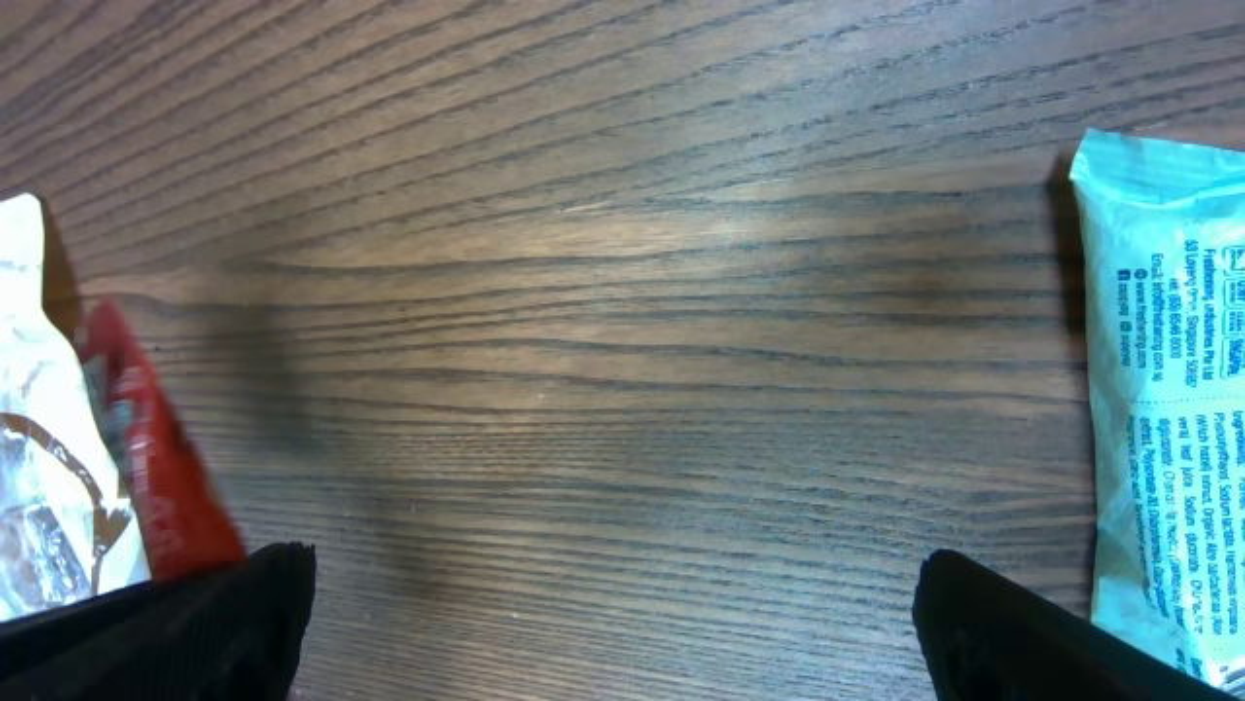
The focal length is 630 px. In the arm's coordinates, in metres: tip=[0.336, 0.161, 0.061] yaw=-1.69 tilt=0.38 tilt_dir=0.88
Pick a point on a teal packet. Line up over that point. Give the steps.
Teal packet: pixel (1160, 187)
Spot straight below the gripper: (705, 429)
Offset right in the image ≈ 0.077 m
Offset up in the image ≈ 0.059 m
Image right, in the arm's axes = (cos(yaw), sin(yaw)) = (cos(-1.69), sin(-1.69)) = (-0.119, -0.993)
Image up, in the arm's axes = (-sin(yaw), cos(yaw)) = (0.993, -0.119)
Move = offset right × image right + offset up × image up = 0.077 × (-0.119, -0.993) + 0.059 × (0.993, -0.119) = (0.049, -0.083) m
Target = tip + move = (0.336, 0.161) + (0.049, -0.083) = (0.385, 0.078) m
Length of the move = √(0.049² + (-0.083)²) = 0.096 m
Already lined up (within 0.02 m)? 0.096 ≥ 0.02, so no
